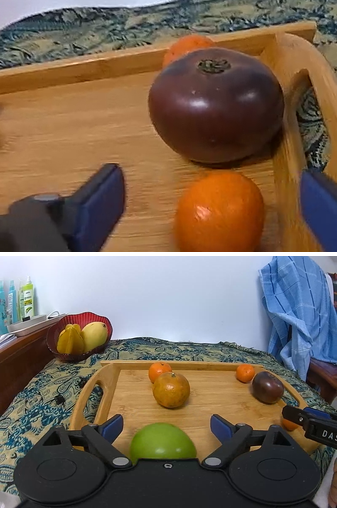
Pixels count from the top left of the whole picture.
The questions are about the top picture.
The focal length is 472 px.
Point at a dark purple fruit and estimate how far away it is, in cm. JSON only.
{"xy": [217, 113], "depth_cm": 20.7}
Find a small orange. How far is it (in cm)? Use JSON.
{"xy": [218, 220], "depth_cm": 14.9}
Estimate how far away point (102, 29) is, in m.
0.506
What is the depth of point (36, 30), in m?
0.553
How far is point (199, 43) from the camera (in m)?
0.282
